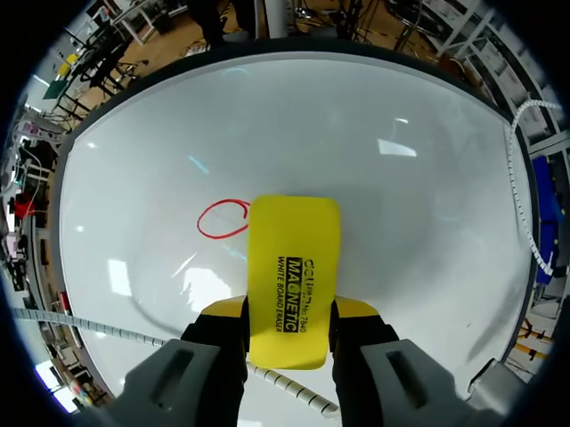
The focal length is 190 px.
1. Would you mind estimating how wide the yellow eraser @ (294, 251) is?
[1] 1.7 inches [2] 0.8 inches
1
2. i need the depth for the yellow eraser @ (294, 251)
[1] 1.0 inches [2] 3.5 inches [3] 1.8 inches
2
